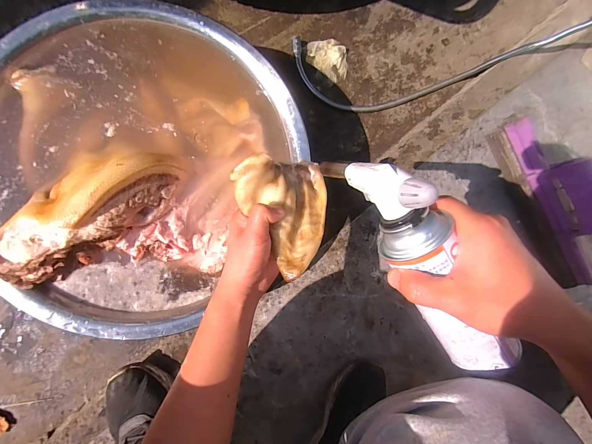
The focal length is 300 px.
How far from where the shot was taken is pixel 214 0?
63.4 centimetres

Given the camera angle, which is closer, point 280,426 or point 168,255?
point 168,255

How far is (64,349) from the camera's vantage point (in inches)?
22.07

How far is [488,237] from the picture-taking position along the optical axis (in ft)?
0.741

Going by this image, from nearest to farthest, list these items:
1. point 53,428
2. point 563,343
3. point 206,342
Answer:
1. point 563,343
2. point 206,342
3. point 53,428

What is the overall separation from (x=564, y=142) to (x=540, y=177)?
18.7 centimetres

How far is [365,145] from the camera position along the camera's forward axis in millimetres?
674

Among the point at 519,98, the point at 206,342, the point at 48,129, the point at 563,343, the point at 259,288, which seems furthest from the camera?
the point at 519,98

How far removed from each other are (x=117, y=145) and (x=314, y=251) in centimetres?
36.1

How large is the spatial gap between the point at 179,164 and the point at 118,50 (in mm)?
195

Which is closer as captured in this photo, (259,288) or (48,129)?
(259,288)

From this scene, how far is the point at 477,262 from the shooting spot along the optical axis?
0.738 ft

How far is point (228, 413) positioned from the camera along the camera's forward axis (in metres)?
0.300

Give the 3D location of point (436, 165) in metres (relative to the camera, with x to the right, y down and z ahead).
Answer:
(0.306, -0.122, 0.643)

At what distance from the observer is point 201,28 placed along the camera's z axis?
18.61 inches

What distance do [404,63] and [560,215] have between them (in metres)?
0.476

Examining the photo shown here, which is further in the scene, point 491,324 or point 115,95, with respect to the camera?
point 115,95

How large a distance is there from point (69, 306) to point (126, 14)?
17.75 inches

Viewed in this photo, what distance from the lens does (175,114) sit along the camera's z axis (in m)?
0.507

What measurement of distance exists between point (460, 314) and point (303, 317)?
0.401 meters

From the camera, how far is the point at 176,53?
0.478 m

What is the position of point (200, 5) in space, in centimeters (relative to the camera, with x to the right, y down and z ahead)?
(-20.4, -46.2, 63.0)

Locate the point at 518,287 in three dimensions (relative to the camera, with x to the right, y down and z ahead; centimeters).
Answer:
(16.2, 4.7, 21.5)
